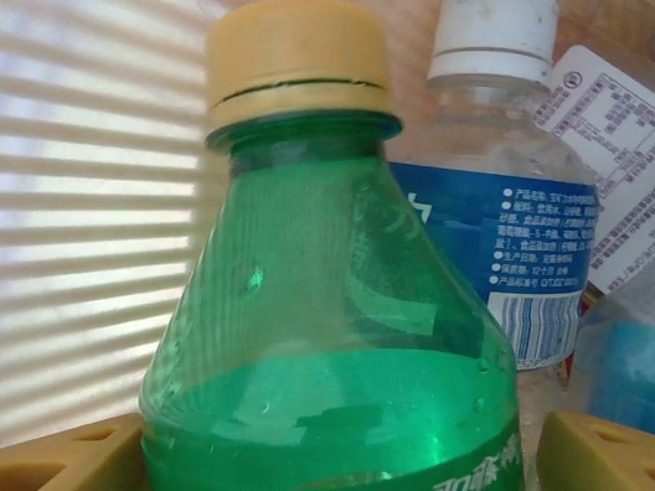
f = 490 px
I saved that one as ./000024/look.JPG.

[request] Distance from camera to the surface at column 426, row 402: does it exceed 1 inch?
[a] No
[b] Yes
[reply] [b]
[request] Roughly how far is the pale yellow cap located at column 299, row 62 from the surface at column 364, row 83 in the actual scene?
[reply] 0.4 inches
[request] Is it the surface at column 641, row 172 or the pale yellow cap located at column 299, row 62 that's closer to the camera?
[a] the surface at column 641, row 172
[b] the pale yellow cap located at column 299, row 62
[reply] [b]
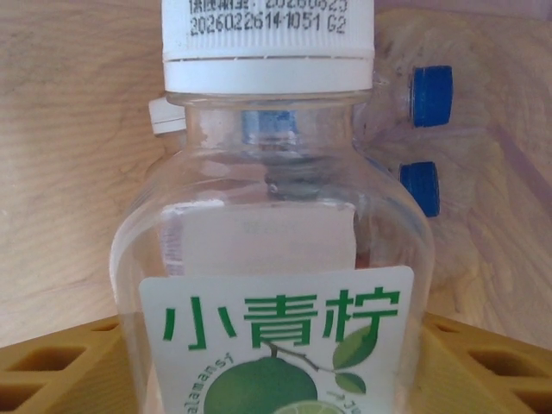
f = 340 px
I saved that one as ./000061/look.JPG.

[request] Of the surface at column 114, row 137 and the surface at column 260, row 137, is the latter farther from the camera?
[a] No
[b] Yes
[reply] [a]
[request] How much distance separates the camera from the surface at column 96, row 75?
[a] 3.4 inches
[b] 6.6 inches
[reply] [b]
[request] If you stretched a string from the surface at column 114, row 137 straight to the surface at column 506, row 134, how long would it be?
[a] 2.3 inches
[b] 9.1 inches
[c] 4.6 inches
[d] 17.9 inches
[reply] [b]
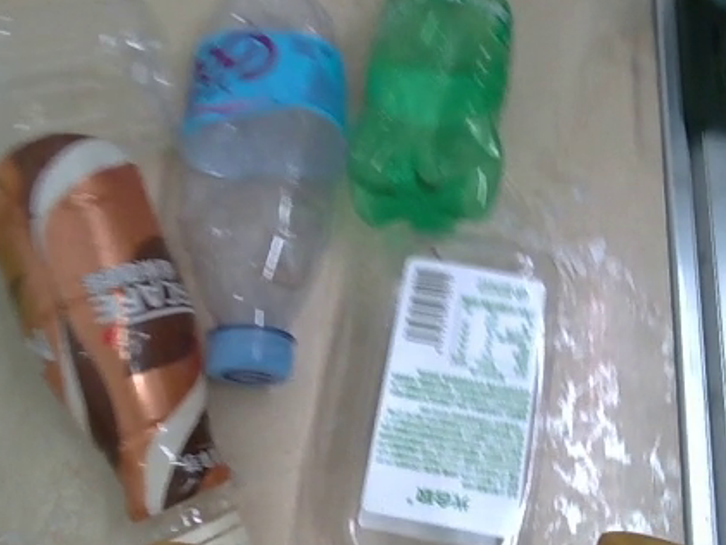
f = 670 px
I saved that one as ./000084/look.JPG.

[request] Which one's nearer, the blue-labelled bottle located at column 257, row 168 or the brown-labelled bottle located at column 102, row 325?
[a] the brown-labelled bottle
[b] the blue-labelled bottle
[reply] [a]
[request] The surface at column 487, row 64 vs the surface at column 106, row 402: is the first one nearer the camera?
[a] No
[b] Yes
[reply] [a]
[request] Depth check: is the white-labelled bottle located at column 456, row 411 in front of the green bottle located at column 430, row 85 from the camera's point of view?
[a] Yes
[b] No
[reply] [a]
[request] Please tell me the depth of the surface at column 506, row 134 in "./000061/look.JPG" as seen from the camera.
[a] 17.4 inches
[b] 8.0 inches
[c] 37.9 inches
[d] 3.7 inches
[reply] [b]
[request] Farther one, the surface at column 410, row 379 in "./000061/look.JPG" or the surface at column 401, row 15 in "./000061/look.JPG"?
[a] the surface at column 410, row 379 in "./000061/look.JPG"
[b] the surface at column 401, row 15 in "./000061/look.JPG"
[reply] [b]
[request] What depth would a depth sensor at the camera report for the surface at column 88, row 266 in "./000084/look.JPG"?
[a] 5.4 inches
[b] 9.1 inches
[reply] [b]
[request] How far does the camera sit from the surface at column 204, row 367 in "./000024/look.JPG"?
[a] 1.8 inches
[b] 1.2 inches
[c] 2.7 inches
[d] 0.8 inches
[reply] [c]
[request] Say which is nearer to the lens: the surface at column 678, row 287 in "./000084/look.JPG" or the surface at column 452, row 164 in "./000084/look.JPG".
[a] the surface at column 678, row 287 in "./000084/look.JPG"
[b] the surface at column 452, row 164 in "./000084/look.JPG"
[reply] [b]
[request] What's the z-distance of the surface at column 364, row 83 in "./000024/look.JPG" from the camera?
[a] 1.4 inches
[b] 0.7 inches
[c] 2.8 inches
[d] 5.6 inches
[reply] [c]
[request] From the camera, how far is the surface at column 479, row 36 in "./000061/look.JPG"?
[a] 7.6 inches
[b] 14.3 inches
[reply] [a]
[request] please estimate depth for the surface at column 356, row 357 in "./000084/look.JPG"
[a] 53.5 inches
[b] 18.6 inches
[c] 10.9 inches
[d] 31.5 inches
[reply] [c]
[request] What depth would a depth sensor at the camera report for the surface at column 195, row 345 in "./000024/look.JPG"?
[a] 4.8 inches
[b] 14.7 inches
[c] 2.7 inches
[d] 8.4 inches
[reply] [c]
